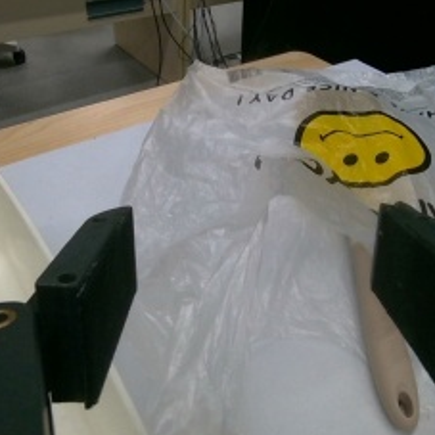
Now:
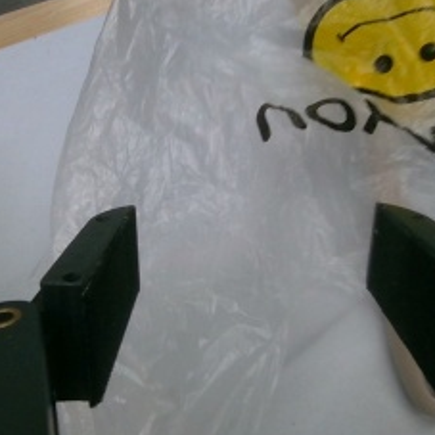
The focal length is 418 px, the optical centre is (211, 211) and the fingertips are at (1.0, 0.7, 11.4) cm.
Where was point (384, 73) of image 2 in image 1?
[350, 165]
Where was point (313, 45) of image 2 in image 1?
[301, 138]
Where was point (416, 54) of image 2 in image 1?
[373, 157]
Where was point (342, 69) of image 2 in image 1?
[320, 157]
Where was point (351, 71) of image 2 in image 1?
[327, 160]
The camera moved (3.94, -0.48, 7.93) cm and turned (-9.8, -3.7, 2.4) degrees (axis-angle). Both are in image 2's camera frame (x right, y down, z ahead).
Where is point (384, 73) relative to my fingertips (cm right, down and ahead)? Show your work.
Same point in image 1: (350, 165)
Lens distortion: small
With the camera's turn undone = (350, 165) rotated by (9.8, 3.7, -2.4) degrees = (383, 82)
Shift in y = 82 − 73 = 9 px, too small to triangulate
Depth ≈ 26.5 cm
Right of the camera = (x − centre x) × depth / focal length = (384 − 211) × 26.5 / 418 = 11.0 cm
Down from the camera = (y − centre y) × depth / focal length = (73 − 211) × 26.5 / 418 = -8.7 cm
Offset = (right, down, depth) − fingertips = (11.0, -8.7, 26.5) − (1.0, 0.7, 11.4) = (10.0, -9.4, 15.1) cm
Between the fingers? no
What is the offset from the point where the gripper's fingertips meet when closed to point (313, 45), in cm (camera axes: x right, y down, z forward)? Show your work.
Same point in image 1: (301, 138)
Lens distortion: too large to triangulate
Depth ≈ 28.4 cm
Right of the camera = (x − centre x) × depth / focal length = (313 − 211) × 28.4 / 418 = 6.9 cm
Down from the camera = (y − centre y) × depth / focal length = (45 − 211) × 28.4 / 418 = -11.3 cm
Offset = (right, down, depth) − fingertips = (6.9, -11.3, 28.4) − (1.0, 0.7, 11.4) = (5.9, -12.0, 17.0) cm
Between the fingers? no
